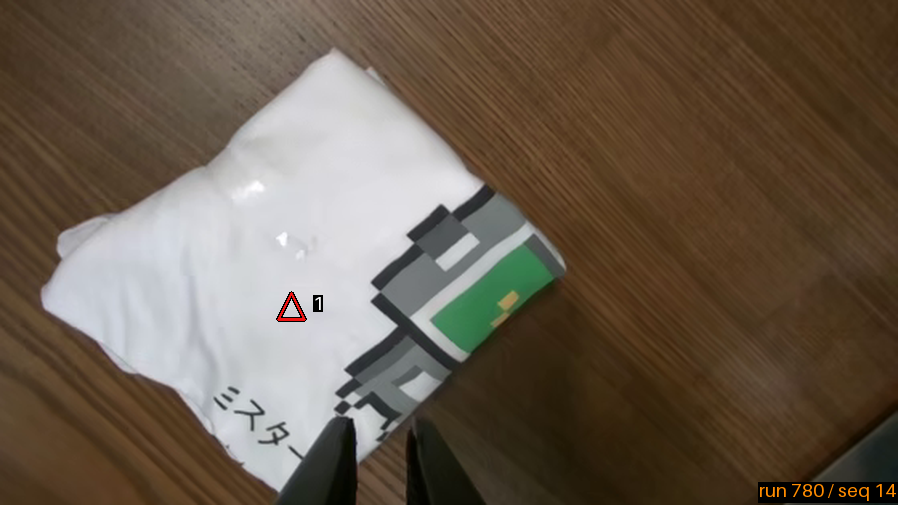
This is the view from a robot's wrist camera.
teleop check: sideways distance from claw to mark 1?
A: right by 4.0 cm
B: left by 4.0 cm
B: left by 4.0 cm
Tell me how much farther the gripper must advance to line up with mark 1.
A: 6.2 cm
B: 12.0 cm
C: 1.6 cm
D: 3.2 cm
B: 12.0 cm
